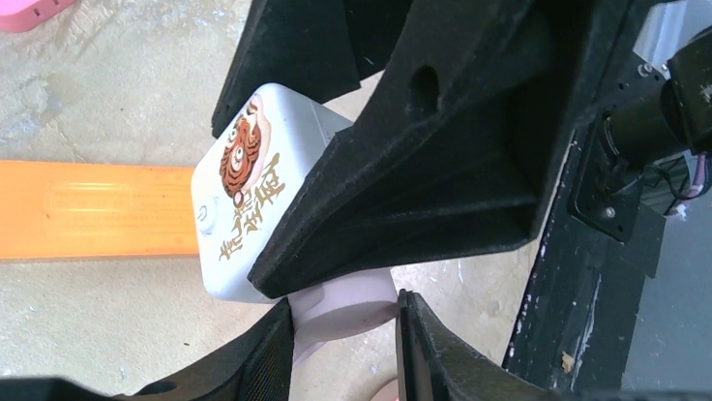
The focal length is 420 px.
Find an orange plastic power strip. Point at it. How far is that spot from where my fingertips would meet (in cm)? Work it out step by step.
Where the fingertips would meet: at (352, 300), depth ≈ 14.8 cm
Orange plastic power strip: at (42, 209), depth ≈ 20.8 cm
Forward = object depth - fingertip depth = 20.8 - 14.8 = 6.0 cm
Right of the fingertips ≈ -16.1 cm
Down from the fingertips ≈ -3.6 cm
Distance = √(forward² + right² + down²) = √(6.0² + (-16.1)² + (-3.6)²) = 17.6 cm
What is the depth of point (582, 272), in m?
0.361
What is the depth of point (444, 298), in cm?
31.5
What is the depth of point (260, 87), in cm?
13.1
